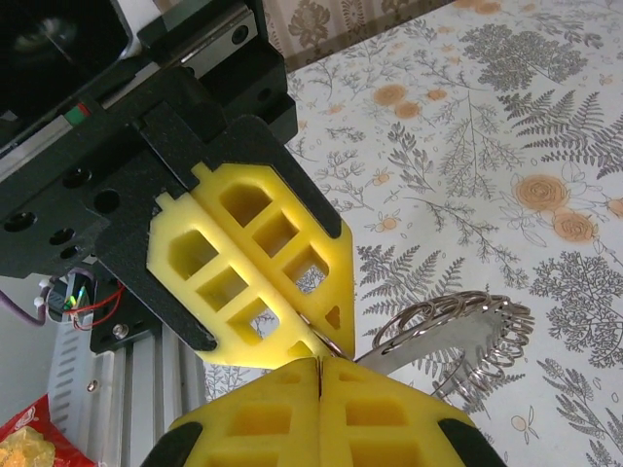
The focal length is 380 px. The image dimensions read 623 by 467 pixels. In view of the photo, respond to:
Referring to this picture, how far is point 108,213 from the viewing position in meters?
0.091

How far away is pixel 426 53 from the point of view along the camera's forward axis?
0.488 m

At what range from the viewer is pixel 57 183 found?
0.293 feet

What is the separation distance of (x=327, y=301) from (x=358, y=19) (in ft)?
2.054

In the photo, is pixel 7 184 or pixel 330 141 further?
pixel 330 141

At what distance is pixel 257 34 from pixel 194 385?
0.285 meters

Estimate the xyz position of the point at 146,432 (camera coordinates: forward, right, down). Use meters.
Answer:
(0.298, -0.133, 0.158)

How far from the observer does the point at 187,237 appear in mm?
94

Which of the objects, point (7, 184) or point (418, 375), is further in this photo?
point (418, 375)

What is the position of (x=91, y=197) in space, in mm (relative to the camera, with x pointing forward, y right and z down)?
(91, -54, -9)

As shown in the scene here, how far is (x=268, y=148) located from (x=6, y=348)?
0.451m

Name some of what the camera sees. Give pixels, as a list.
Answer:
- keyring [442, 341]

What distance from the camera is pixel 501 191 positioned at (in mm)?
334

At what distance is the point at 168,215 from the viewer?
0.091 metres

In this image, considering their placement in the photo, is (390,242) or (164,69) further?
(390,242)

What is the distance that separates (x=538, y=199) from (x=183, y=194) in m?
0.318

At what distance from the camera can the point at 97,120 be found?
0.091m

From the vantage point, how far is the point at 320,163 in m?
0.422
